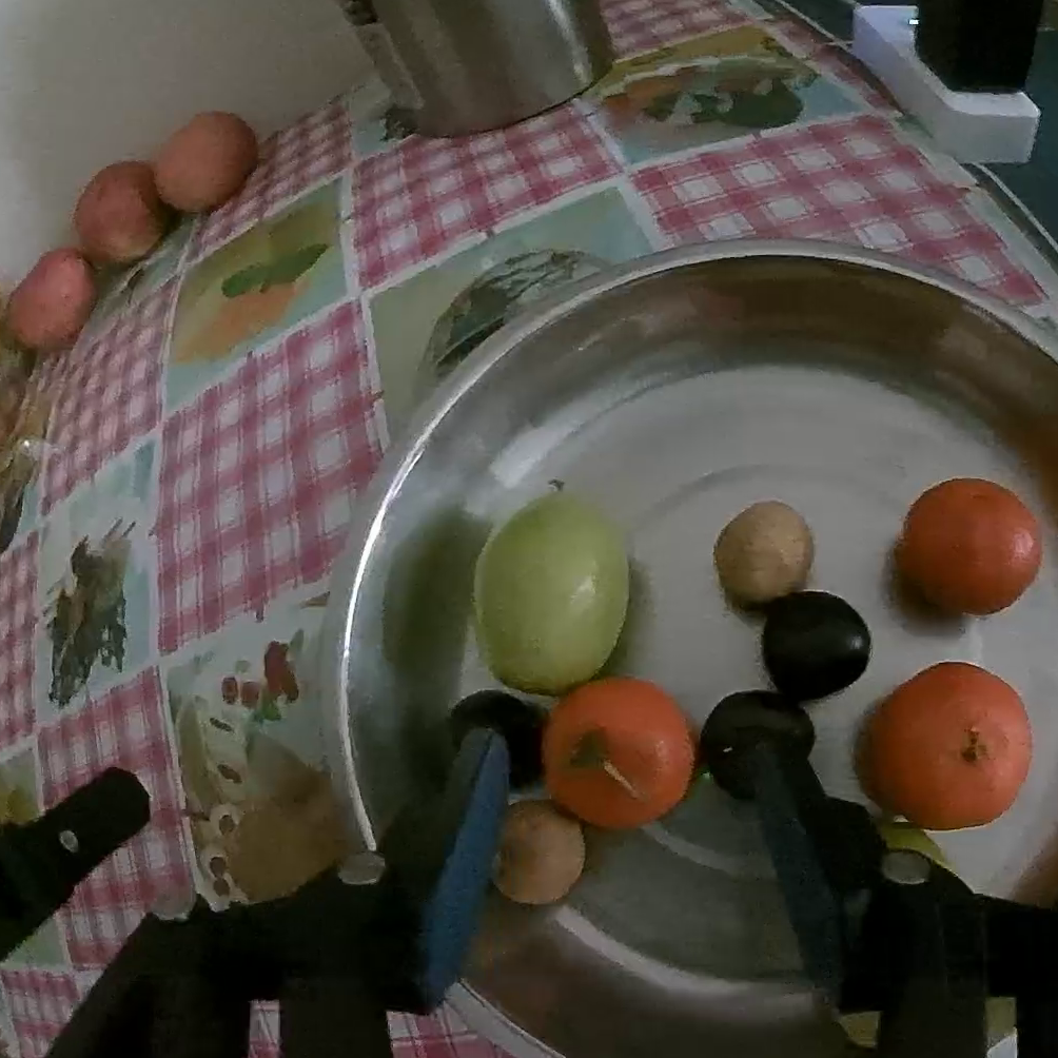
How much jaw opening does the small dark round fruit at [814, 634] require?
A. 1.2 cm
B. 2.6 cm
B
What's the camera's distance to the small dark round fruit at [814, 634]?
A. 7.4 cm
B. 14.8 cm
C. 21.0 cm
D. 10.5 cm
B
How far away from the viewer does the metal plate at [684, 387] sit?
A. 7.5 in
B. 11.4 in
A
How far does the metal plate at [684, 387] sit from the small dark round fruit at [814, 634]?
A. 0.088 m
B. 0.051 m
A
